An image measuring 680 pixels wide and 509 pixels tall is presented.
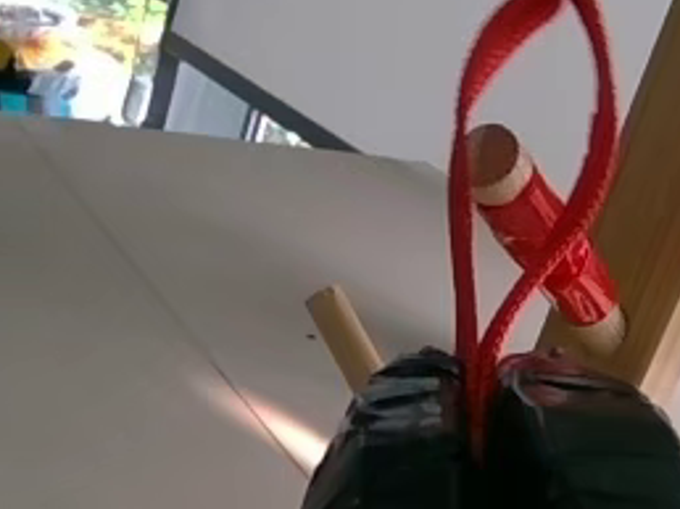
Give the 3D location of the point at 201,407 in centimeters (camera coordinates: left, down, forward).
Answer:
(5.6, 6.3, 42.5)

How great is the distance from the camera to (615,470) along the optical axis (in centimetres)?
6.9

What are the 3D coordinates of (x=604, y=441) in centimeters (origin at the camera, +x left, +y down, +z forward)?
(-1.9, 1.3, 7.3)

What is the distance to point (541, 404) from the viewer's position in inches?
3.07

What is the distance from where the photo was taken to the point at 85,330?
17.85 inches

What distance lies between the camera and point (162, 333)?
1.562 ft

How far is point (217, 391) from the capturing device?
0.441 m

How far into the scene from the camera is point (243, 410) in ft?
1.423

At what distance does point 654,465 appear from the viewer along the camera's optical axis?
70 mm

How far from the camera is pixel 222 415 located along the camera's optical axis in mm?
424

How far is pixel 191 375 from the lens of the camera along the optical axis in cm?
44.7
